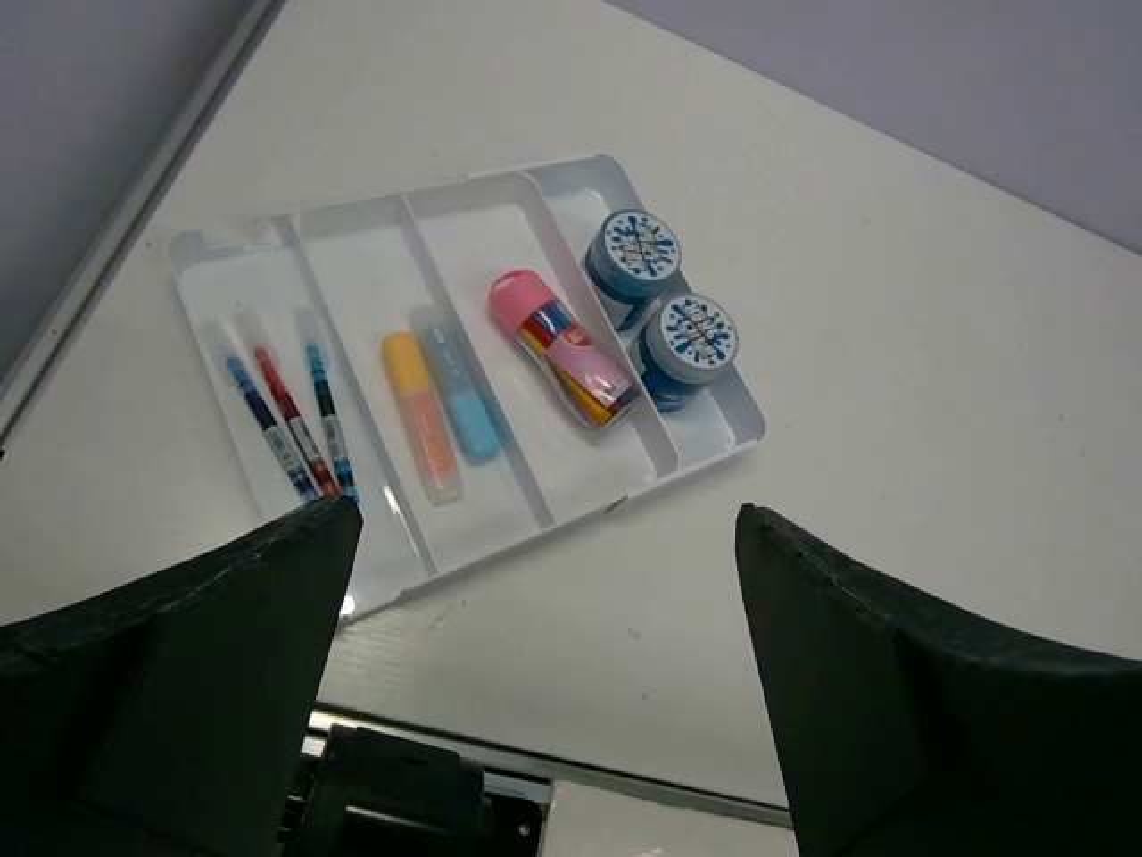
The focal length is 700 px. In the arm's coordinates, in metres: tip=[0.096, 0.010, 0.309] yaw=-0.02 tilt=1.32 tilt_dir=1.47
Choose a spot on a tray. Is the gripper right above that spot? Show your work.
Tray: pixel (355, 270)
Going straight down, the gripper lands at: (395, 665)
Error right in the image ≈ -0.059 m
Error up in the image ≈ 0.266 m
Image right, in the arm's axes = (cos(yaw), sin(yaw)) = (cos(-0.02), sin(-0.02)) = (1.000, -0.020)
Image up, in the arm's axes = (-sin(yaw), cos(yaw)) = (0.020, 1.000)
Move = error right × image right + error up × image up = -0.059 × (1.000, -0.020) + 0.266 × (0.020, 1.000) = (-0.054, 0.267) m
Target = tip + move = (0.096, 0.010) + (-0.054, 0.267) = (0.042, 0.277) m
Length of the move = √((-0.054)² + 0.267²) = 0.272 m
Lined up (within 0.02 m)? 0.272 ≥ 0.02, so no
